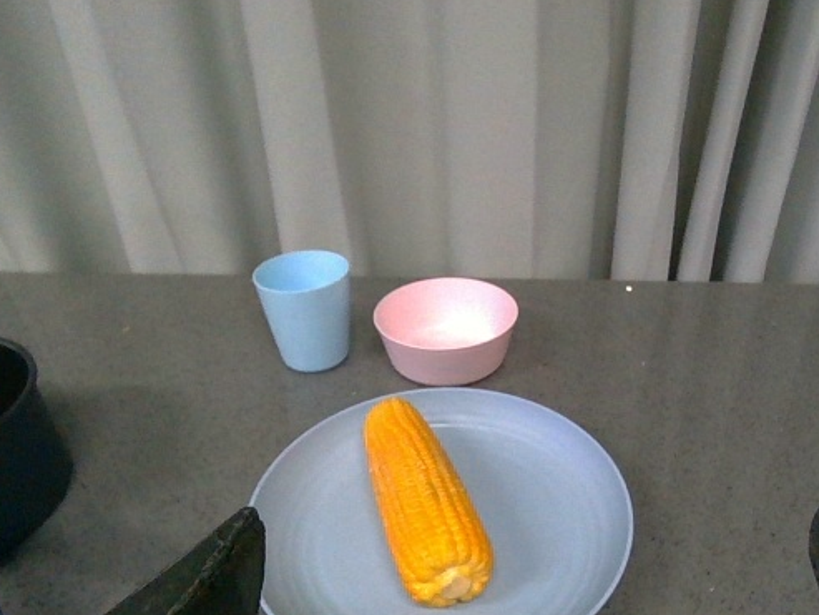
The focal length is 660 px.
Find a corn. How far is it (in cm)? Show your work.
Position in the image: (434, 529)
Opposite edges: (382, 519), (462, 485)
Apparent span = √((462 − 382)² + (519 − 485)²) = 87 px
Actual span ≈ 4.8 cm
Distance from the camera = focal length × actual span / apparent span = 660 × 4.8 / 87 = 36.4 cm
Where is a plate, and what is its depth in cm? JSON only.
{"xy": [544, 484], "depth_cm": 43.7}
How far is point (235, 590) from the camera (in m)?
0.088
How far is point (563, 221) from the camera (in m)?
0.677
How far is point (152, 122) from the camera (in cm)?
62.6
